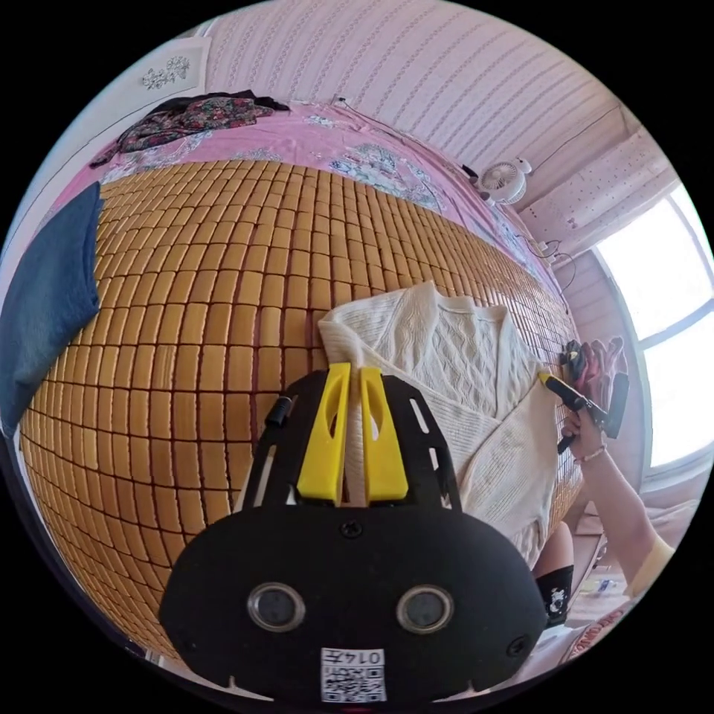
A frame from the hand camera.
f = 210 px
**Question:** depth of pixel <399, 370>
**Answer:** around 24.3 centimetres

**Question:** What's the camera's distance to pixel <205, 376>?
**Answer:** around 17.3 centimetres

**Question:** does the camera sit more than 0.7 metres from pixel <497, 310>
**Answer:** no

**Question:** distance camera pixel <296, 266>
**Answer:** around 24.6 centimetres

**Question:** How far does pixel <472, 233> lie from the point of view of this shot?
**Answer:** around 52.3 centimetres

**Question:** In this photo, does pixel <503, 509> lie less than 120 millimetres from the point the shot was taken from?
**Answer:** no

